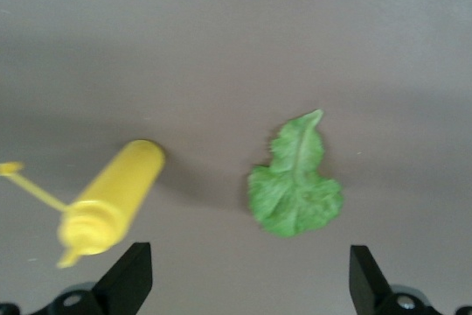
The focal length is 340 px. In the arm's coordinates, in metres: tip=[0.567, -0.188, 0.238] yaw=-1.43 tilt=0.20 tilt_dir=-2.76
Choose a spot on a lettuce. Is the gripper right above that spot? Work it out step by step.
Lettuce: pixel (295, 179)
Where the gripper would land: (254, 116)
Offset right in the picture ~ 0.049 m
Offset up in the picture ~ -0.077 m
Picture right, in the arm's axes = (cos(yaw), sin(yaw)) = (cos(-1.43), sin(-1.43)) = (0.140, -0.990)
Picture up, in the arm's axes = (-sin(yaw), cos(yaw)) = (0.990, 0.140)
Move = offset right * picture right + offset up * picture up = 0.049 * (0.140, -0.990) + (-0.077) * (0.990, 0.140) = (-0.069, -0.059) m
New position = tip + move = (0.567, -0.188) + (-0.069, -0.059) = (0.498, -0.247) m
Length of the move = sqrt((-0.069)**2 + (-0.059)**2) = 0.091 m
Lined up (within 0.02 m)? 0.091 >= 0.02, so no
